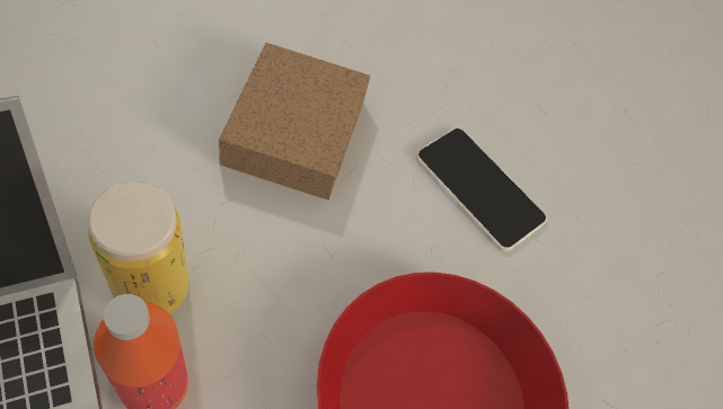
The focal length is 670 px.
From the lens, the phone at x=481, y=189 is about 0.788 m away.
The camera's distance to the spot at pixel x=41, y=393 comes out to 0.591 m.
From the look of it, the jar at x=140, y=243 is 0.531 m from the camera.
Looking at the spot at pixel x=502, y=396 and the bottle at x=141, y=356, what sits nearer the lens is the bottle at x=141, y=356.
The camera's distance to the box at x=293, y=121 comes out to 0.739 m.
The camera depth at the spot at pixel x=397, y=295 is 0.683 m.
